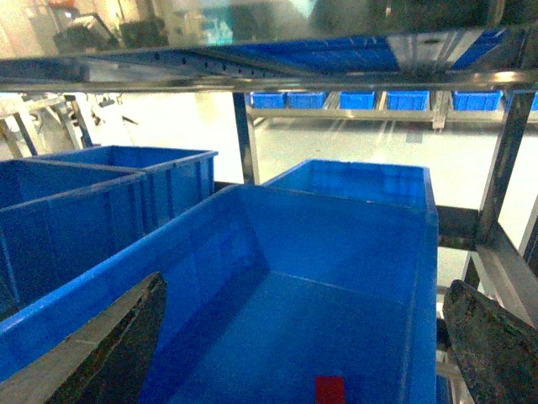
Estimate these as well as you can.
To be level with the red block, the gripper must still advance 0.145 m.
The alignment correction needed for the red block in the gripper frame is 0.048 m to the right and 0.280 m down.
